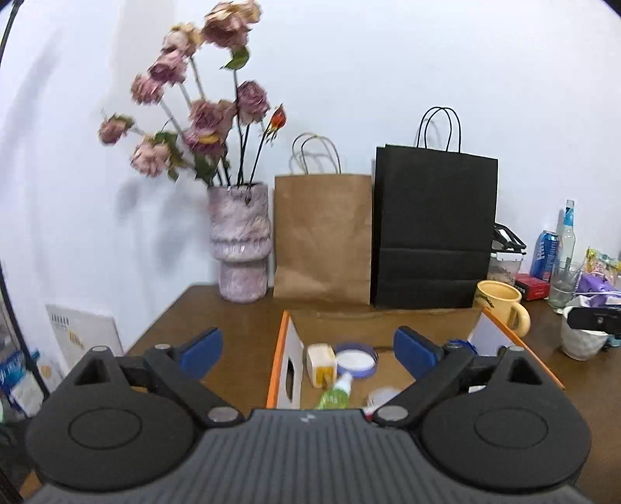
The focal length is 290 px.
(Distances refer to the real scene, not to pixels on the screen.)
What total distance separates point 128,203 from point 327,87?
1.938ft

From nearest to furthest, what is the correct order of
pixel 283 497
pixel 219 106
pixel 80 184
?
pixel 283 497, pixel 219 106, pixel 80 184

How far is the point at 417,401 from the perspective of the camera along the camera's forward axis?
64 millimetres

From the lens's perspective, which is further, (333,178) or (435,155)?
(333,178)

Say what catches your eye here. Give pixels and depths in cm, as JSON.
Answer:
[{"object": "yellow-white block", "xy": [321, 363], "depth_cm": 35.1}, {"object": "brown paper bag", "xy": [321, 236], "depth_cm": 59.8}, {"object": "green spray bottle", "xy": [336, 393], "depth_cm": 31.4}, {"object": "blue-rimmed lid", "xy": [355, 358], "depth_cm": 40.9}, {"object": "orange-edged cardboard box", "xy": [280, 351], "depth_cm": 32.3}]

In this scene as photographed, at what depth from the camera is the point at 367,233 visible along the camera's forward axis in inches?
22.97

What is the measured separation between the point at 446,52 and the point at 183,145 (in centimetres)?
64.4

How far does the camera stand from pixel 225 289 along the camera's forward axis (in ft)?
1.997

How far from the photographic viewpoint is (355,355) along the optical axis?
417 millimetres

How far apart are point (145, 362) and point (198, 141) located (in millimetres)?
422

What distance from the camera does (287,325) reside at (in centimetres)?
39.8

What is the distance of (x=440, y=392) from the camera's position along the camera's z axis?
2.64 inches

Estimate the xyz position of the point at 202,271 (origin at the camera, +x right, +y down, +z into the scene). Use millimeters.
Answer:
(-278, 33, 713)

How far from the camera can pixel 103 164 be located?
2.090ft

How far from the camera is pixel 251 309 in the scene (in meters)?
0.574

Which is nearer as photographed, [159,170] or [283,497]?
[283,497]

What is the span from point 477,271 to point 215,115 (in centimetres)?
58.8

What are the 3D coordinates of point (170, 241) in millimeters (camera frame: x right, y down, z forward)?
(-363, -45, 696)
